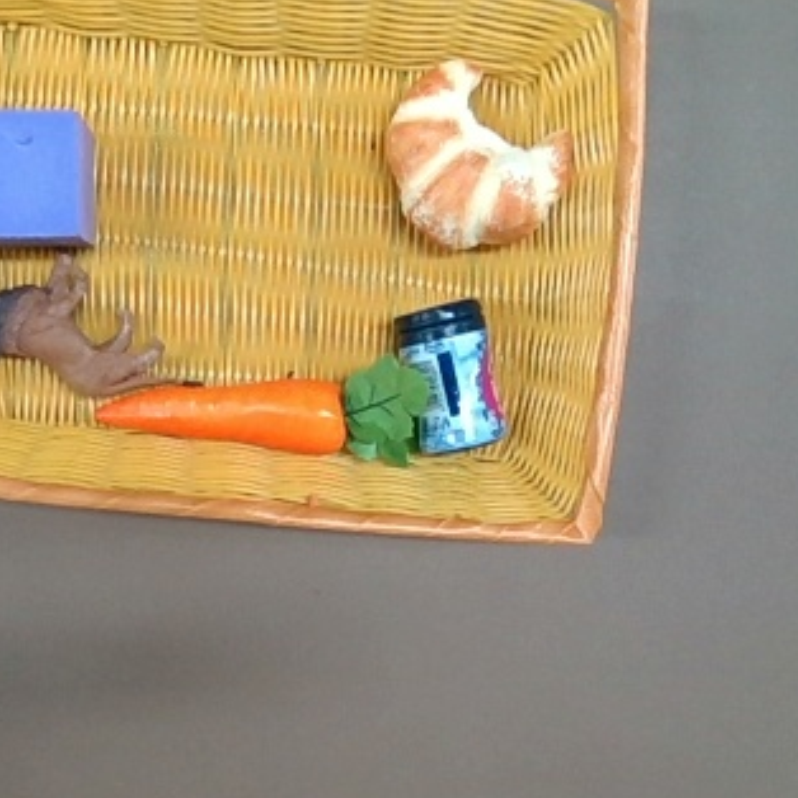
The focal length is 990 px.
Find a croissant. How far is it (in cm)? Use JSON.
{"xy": [476, 189], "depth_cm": 50.5}
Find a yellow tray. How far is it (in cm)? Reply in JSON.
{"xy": [240, 67], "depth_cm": 54.1}
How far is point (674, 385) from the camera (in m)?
0.56
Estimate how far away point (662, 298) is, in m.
0.56
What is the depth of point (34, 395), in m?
0.56
